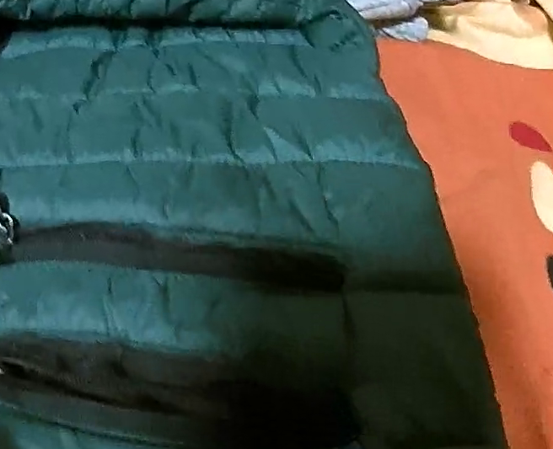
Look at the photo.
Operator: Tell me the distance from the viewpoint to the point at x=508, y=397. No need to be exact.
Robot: 0.15 meters
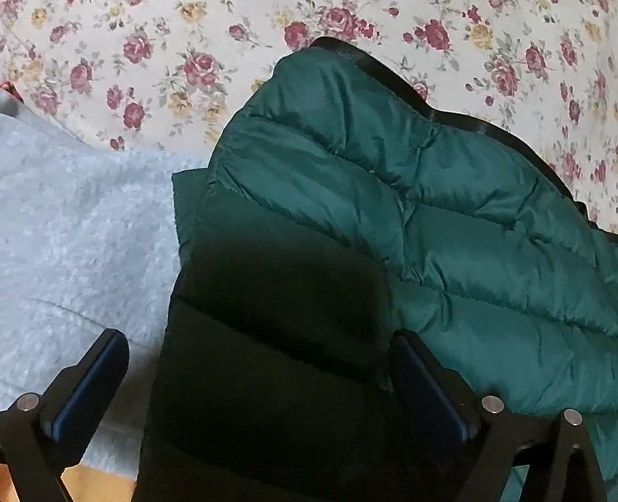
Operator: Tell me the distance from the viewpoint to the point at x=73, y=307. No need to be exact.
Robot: 0.13 meters
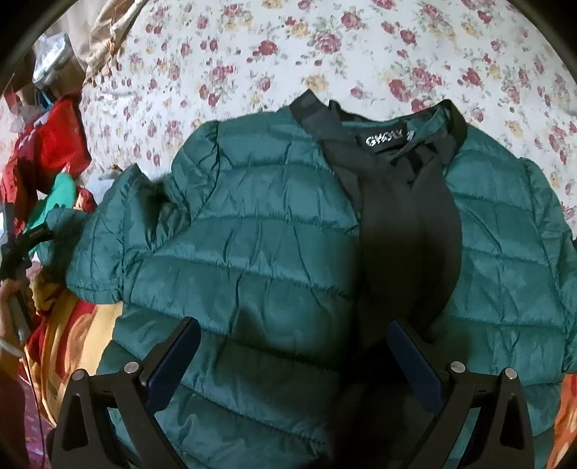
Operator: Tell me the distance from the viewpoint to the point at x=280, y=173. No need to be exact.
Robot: 0.18 meters
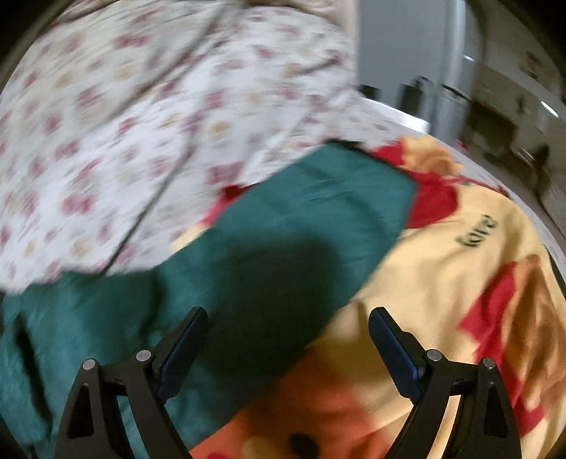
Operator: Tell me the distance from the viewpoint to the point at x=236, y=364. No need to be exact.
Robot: 0.13 meters
